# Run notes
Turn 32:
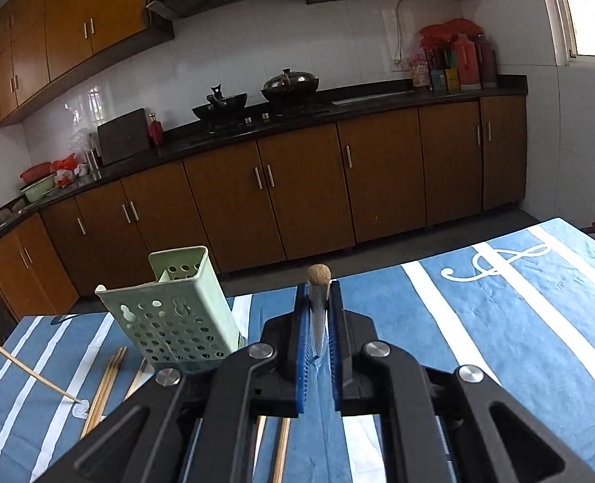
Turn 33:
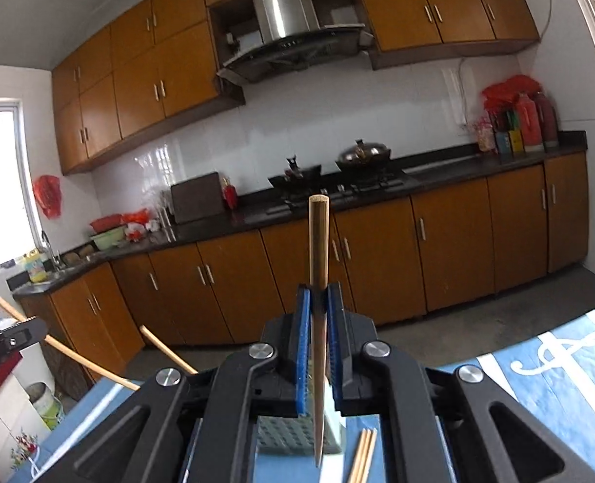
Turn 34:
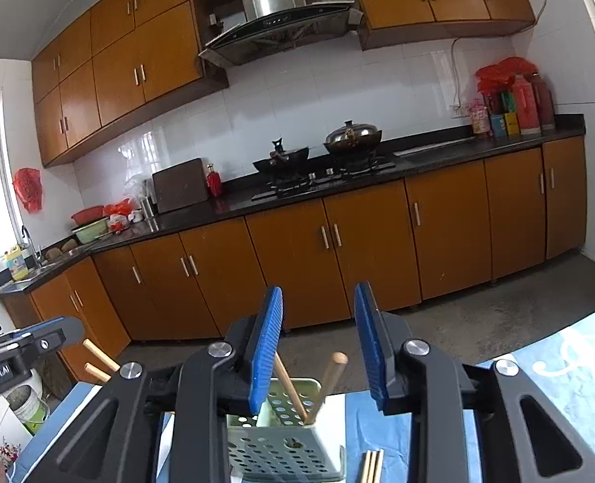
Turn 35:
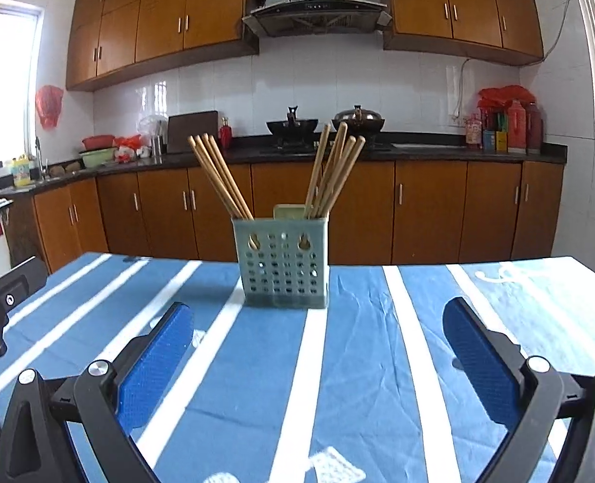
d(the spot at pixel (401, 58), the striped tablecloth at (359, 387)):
2.05 metres.
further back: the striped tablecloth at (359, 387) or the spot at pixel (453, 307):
The striped tablecloth at (359, 387).
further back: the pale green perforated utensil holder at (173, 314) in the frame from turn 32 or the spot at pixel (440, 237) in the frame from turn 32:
The spot at pixel (440, 237) in the frame from turn 32.
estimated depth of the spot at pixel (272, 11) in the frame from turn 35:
1.30 metres.
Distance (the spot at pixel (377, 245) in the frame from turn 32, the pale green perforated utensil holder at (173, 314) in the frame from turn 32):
1.44 metres.
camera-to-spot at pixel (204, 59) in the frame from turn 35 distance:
1.76 metres.
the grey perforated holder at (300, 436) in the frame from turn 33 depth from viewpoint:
0.33 metres.
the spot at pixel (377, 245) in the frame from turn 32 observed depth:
1.61 metres.
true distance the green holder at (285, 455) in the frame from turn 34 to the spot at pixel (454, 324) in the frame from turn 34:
1.27 metres.
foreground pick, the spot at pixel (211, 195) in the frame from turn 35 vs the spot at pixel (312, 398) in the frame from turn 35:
The spot at pixel (312, 398) in the frame from turn 35.
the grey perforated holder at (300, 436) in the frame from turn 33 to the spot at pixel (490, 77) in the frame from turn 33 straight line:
2.18 metres.
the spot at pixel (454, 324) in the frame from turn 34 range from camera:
1.25 metres.
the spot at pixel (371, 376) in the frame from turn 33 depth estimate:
0.07 metres.
